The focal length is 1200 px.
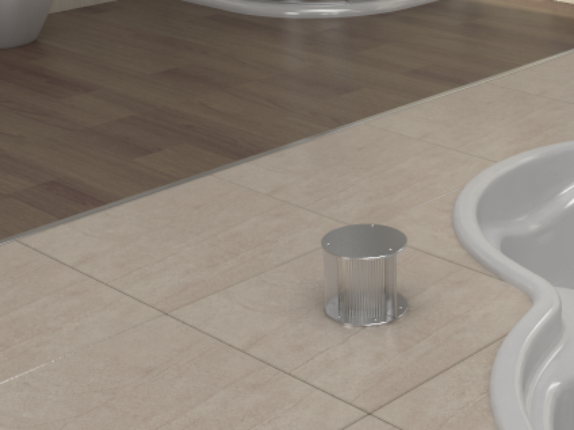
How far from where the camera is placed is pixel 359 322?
2078mm

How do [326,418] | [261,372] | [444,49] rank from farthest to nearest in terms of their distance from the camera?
1. [444,49]
2. [261,372]
3. [326,418]

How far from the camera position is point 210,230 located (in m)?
2.50

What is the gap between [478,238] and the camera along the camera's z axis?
92.4 inches

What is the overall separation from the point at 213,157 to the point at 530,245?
0.78 m

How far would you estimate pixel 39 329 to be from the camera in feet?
6.99

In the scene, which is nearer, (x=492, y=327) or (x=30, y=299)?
(x=492, y=327)

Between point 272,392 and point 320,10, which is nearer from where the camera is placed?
point 272,392

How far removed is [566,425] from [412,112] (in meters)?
1.35

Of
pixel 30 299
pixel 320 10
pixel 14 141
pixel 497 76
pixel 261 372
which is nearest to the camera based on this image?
pixel 261 372

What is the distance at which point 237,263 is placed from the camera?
234 cm

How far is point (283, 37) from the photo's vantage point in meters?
3.98

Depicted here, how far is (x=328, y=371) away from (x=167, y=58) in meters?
2.02

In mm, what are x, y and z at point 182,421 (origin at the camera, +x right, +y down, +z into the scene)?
(-156, 310, 1824)

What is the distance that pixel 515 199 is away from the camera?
109 inches

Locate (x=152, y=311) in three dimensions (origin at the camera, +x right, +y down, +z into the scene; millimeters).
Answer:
(-237, 172, 2169)

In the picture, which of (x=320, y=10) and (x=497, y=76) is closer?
(x=497, y=76)

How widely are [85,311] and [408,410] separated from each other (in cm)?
67

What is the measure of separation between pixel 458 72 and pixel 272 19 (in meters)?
0.92

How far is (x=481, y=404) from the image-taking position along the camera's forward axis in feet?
5.95

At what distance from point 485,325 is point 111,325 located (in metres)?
0.65

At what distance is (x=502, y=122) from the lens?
121 inches

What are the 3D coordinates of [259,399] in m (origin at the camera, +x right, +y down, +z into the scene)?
(-0.04, 0.29, 1.87)
